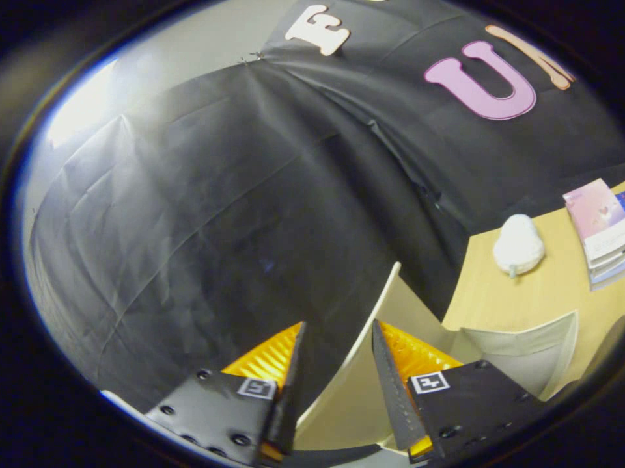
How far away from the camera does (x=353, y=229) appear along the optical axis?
549 millimetres

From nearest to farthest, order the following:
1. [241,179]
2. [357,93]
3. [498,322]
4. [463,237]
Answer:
[498,322], [241,179], [357,93], [463,237]

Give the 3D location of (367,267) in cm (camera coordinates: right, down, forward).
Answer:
(14.4, 10.1, 54.2)

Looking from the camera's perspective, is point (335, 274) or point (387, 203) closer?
point (335, 274)

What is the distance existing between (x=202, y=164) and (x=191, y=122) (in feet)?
0.66

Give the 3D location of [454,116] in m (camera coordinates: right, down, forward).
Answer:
(0.408, -0.421, 0.442)

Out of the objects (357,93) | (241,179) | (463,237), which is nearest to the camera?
(241,179)

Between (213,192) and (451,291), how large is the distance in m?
0.84

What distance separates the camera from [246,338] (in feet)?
1.44

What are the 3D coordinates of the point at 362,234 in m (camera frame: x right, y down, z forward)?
(0.133, 0.001, 0.553)

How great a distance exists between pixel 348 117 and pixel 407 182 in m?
0.32

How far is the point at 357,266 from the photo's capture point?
53.6 cm

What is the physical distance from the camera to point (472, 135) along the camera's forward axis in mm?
447

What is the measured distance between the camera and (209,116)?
0.50 metres

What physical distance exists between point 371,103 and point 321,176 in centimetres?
37.3

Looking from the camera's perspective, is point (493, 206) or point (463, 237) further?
point (463, 237)

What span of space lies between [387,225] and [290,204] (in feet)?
0.95

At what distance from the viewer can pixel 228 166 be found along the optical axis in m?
0.50

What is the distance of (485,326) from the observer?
0.31 m

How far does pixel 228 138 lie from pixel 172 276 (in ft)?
1.42

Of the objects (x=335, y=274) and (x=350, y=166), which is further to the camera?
(x=350, y=166)

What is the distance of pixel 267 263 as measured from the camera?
0.48m

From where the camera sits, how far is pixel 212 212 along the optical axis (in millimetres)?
472
